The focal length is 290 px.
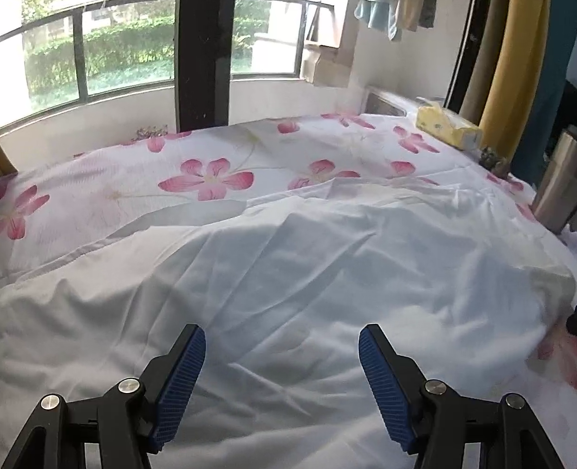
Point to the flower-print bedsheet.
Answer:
(200,178)

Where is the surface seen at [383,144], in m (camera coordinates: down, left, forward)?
(-0.145, -0.151, 0.435)

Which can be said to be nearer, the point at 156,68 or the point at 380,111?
the point at 156,68

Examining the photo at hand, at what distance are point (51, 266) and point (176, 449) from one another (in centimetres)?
18.3

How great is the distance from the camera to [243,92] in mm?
1757

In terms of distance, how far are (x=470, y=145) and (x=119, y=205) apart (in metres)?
0.582

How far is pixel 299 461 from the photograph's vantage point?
4.67 inches

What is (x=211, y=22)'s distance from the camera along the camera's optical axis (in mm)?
367

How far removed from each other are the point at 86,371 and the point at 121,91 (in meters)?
1.820

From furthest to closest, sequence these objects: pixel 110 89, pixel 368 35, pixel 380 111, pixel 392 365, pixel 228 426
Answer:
pixel 380 111 → pixel 368 35 → pixel 110 89 → pixel 228 426 → pixel 392 365

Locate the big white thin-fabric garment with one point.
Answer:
[285, 274]

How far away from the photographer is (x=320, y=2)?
5.290 ft

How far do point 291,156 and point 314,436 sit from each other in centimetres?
31.3

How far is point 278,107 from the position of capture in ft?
6.384

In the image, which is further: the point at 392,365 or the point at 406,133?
the point at 406,133

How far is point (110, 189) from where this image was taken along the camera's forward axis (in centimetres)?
27.9

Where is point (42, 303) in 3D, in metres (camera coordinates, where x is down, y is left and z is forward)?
(0.049, 0.187, 0.160)

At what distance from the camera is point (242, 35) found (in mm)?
1590

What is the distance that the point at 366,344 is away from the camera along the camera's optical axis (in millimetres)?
110
